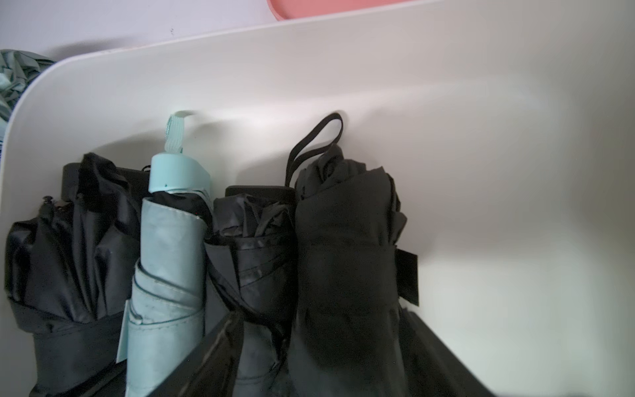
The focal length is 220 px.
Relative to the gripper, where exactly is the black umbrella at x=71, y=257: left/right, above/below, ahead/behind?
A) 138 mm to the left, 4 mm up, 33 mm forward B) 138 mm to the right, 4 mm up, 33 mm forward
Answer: A
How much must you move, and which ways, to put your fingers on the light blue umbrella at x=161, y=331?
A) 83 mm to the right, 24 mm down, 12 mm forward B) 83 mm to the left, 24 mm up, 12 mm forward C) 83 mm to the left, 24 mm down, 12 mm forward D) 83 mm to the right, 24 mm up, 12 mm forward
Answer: C
